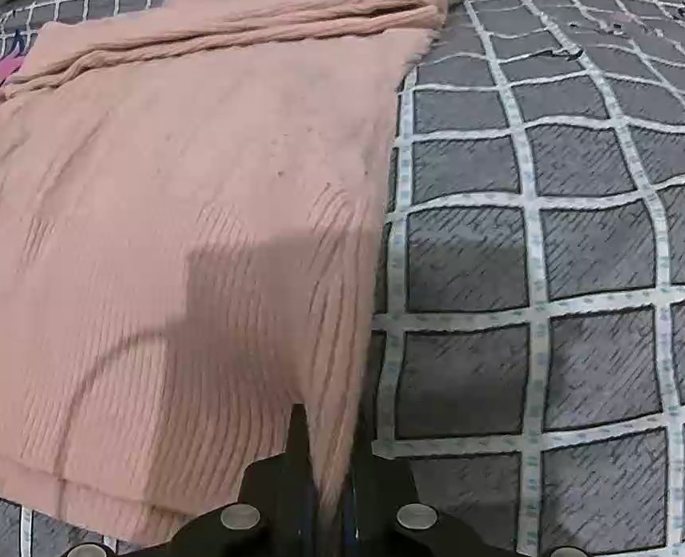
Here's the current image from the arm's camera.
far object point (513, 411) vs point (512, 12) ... point (512, 12)
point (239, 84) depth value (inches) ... 9.2
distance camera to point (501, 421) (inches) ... 5.0
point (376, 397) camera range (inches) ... 5.5
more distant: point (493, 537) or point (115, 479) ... point (115, 479)
